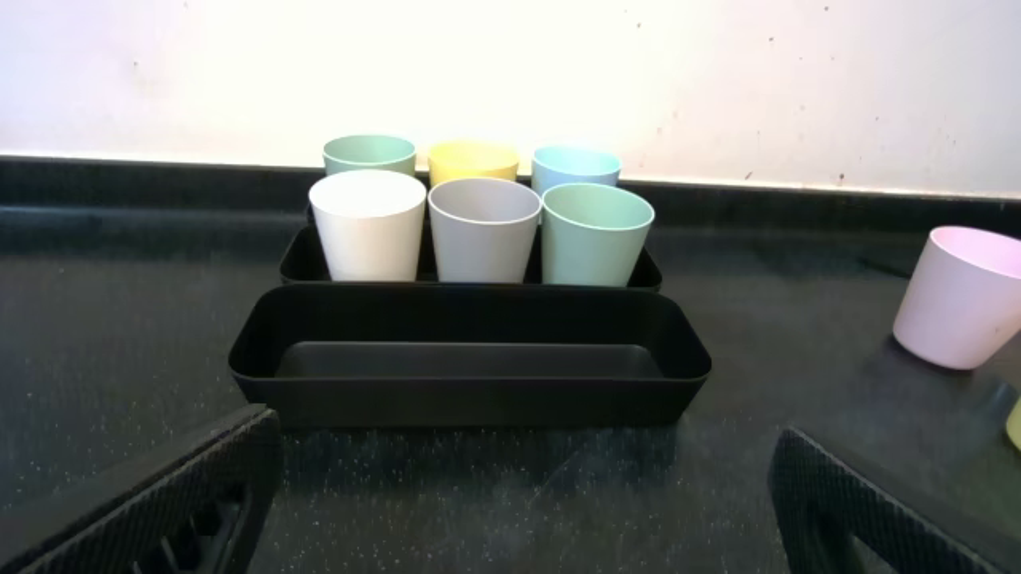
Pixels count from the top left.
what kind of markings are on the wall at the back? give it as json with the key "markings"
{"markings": "a few small dark specks"}
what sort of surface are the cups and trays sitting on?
they're on a dark, slightly shiny countertop with small pale speckles.
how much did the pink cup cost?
i can't tell the price of the pink cup from a photo.
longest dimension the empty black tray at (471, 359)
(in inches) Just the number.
10.5
